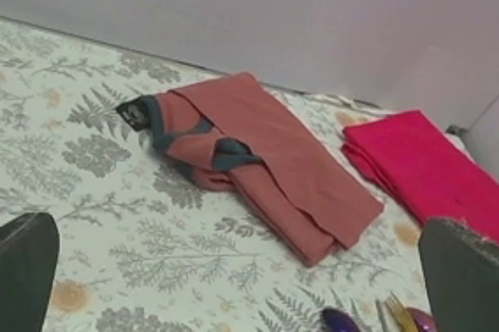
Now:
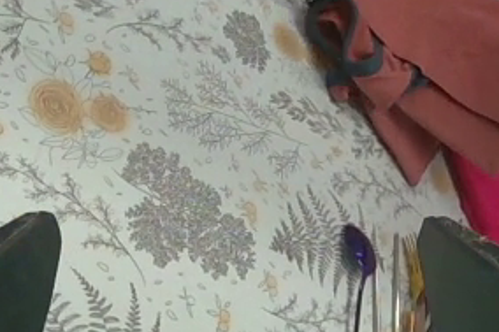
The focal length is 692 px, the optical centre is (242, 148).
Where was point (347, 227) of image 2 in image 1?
[324, 311]
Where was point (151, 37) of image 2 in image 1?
[90, 218]
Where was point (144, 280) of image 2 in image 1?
out of view
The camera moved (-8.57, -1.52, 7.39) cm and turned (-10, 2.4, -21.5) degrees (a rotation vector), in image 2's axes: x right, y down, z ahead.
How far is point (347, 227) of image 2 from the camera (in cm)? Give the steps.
In image 1: (324, 311)
Lens distortion: small
Corrected for the turn = (324, 311) rotated by (10, -2.4, 21.5) degrees = (252, 202)
Shift in x = 252 − 347 = -95 px
Pixels from centre = 252 − 242 = 10 px
Depth = (focal length × move right − pixels from centre × move ahead) ÷ shift = (692 × (-8.57) − 10 × 7.39) ÷ (-95) = (-5930.44 − 73.9) ÷ (-95) = -6004.34 ÷ (-95) = 63.2 cm
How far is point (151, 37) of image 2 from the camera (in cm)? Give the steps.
In image 1: (90, 218)
Lens distortion: small
Corrected for the turn = (90, 218) rotated by (10, -2.4, 21.5) degrees = (66, 33)
Shift in x = 66 − 151 = -85 px
Pixels from centre = 66 − 242 = -176 px
Depth = (focal length × move right − pixels from centre × move ahead) ÷ shift = (692 × (-8.57) − (-176) × 7.39) ÷ (-85) = (-5930.44 − (-1300.64)) ÷ (-85) = -4629.8 ÷ (-85) = 54.5 cm
